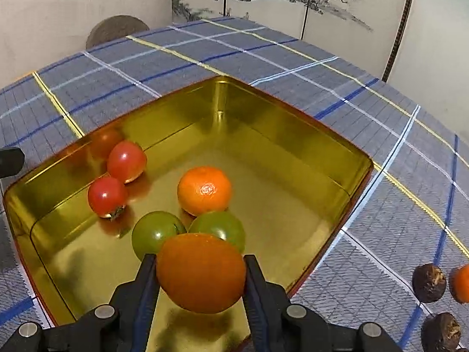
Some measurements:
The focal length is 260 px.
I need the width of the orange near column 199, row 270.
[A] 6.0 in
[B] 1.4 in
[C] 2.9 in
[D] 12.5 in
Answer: [B] 1.4 in
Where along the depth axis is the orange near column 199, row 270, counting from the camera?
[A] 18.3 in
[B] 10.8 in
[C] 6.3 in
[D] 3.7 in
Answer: [D] 3.7 in
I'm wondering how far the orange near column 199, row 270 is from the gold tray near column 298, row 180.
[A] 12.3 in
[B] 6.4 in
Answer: [B] 6.4 in
